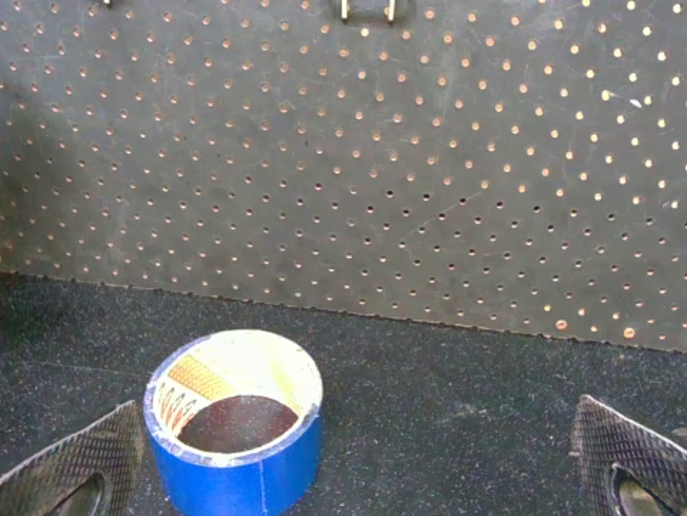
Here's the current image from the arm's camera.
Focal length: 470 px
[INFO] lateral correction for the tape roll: Left 74 millimetres
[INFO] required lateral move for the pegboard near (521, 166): Right
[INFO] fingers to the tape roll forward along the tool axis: 146 millimetres
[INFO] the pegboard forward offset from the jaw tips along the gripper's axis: 237 millimetres
